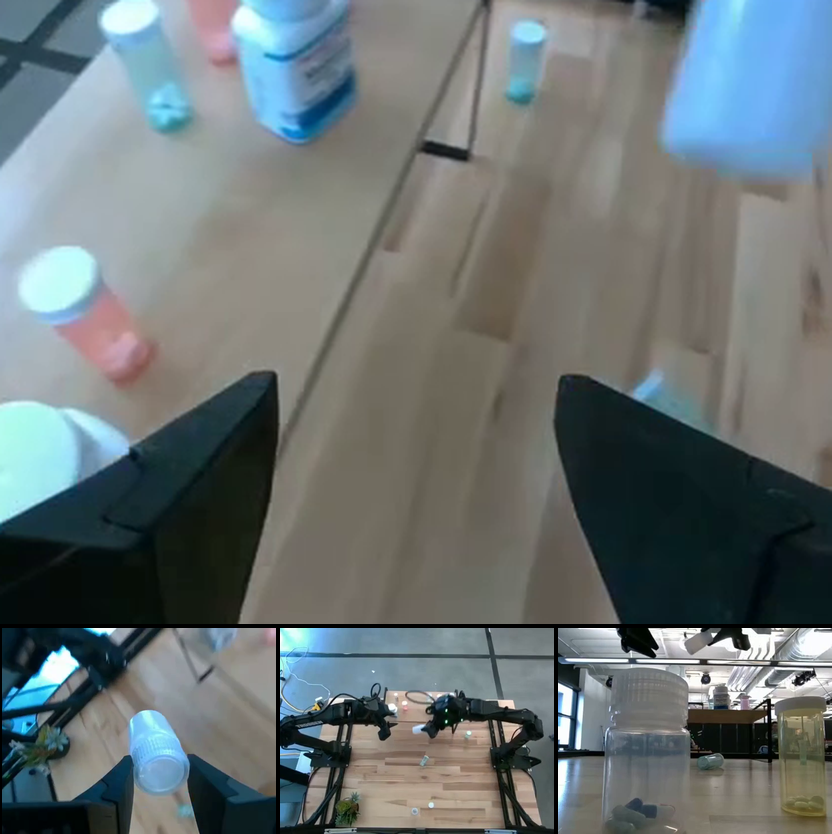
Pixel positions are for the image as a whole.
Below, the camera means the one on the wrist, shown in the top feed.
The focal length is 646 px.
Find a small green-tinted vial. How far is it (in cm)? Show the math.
Pixel: (145, 62)
Endpoints: (128, 74), (171, 52)
Apparent size = sqrt((171 - 128)**2 + (74 - 52)**2) = 48 px
Physical size ~ 2.4 cm
Depth = focal length * physical size / apparent size = 646 * 2.4 / 48 = 32.3 cm
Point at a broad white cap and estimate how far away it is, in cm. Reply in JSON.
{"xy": [20, 465], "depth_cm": 15.9}
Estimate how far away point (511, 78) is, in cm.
52.1
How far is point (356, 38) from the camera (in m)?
0.36
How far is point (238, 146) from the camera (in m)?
0.33
